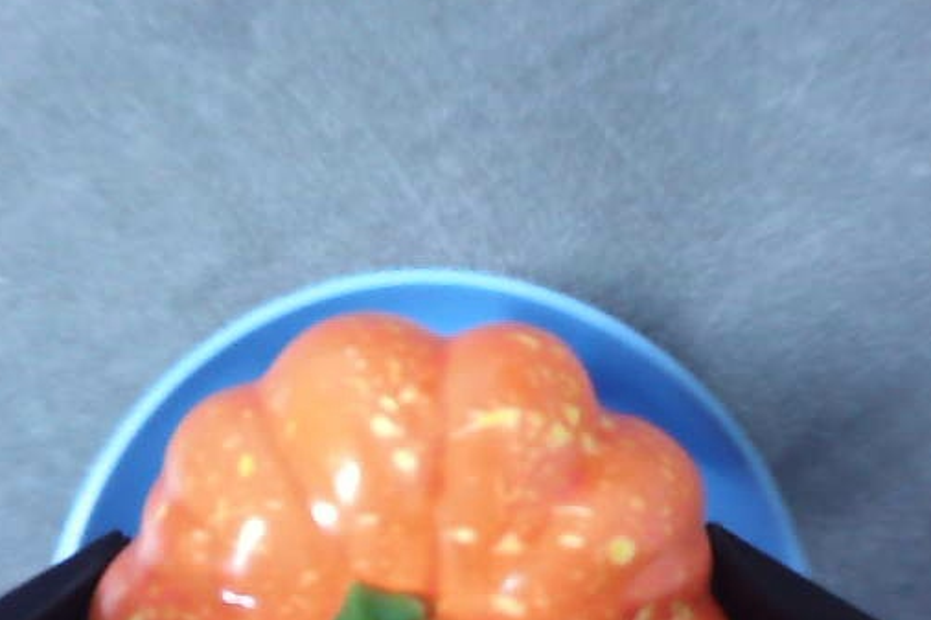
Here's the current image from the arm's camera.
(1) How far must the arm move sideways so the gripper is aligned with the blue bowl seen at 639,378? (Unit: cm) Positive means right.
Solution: +4.1
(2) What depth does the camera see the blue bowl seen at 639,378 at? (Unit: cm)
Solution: 15.5
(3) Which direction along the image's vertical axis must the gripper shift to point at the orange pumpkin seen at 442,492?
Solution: up
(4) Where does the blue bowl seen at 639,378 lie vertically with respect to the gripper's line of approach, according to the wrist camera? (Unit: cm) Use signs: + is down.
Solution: -1.2
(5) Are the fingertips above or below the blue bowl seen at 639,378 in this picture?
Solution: below
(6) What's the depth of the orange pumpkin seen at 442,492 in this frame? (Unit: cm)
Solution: 9.0
